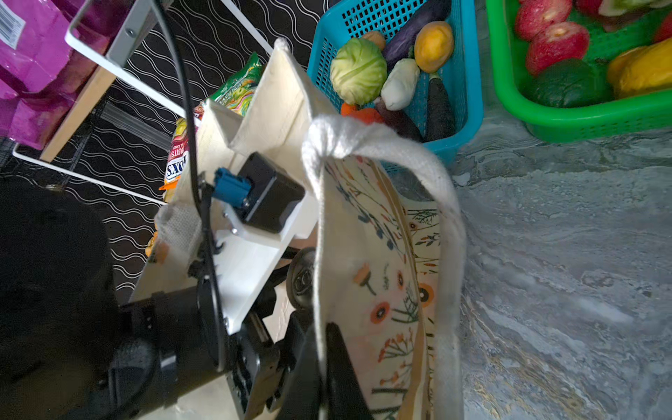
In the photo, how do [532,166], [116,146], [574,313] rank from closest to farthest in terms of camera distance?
[574,313]
[532,166]
[116,146]

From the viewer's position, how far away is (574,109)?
0.200 meters

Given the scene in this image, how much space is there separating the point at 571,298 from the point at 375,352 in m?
0.260

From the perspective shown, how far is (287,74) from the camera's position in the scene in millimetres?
148

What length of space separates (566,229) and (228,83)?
0.513 m

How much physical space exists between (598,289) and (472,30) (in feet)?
0.923

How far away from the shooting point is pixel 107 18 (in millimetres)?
223

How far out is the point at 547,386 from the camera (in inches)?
8.74

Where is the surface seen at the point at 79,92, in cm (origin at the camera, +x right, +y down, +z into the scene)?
(-30.9, -13.3, 29.6)

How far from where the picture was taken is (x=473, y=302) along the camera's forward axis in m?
0.274

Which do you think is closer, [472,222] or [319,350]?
[319,350]

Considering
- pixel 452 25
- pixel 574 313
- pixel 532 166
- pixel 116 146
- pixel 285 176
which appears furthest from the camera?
pixel 116 146

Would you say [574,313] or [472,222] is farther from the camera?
[472,222]

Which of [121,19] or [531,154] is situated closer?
[121,19]

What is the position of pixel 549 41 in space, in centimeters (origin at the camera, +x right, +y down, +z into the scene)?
(25.4, -17.1, 26.3)

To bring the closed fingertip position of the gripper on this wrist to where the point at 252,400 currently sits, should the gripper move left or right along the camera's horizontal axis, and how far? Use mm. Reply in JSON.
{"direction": "left", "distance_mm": 41}

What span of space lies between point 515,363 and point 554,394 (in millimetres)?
32

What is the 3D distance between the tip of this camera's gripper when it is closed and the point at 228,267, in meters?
0.084

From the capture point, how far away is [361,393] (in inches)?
2.39

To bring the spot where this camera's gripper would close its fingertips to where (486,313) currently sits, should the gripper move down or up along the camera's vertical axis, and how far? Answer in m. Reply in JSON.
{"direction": "down", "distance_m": 0.065}

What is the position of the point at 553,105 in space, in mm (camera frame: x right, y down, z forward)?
(233, -94, 237)

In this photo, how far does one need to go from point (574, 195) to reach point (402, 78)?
9.73 inches

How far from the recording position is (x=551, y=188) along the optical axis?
268 mm

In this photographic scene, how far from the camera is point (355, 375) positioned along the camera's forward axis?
66mm

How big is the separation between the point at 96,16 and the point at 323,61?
13.10 inches

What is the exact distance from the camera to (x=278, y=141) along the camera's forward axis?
0.533ft

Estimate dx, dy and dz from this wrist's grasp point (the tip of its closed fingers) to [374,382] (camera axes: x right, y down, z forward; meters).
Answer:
(0.023, 0.021, 0.006)
